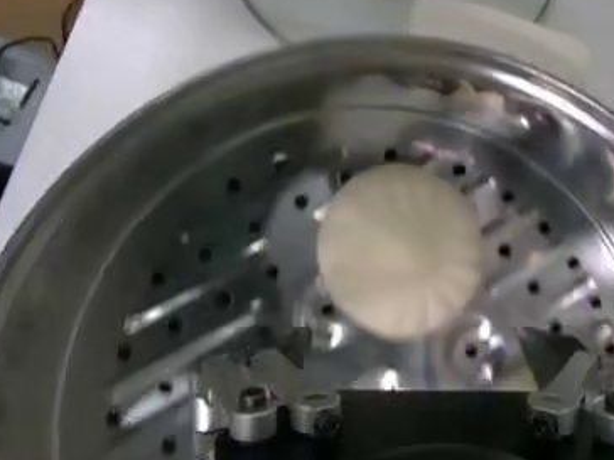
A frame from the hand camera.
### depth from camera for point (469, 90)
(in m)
0.21

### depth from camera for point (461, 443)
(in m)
0.14

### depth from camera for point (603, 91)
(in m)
0.42

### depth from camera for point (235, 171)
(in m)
0.27

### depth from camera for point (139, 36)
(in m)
0.44

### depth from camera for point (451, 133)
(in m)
0.27

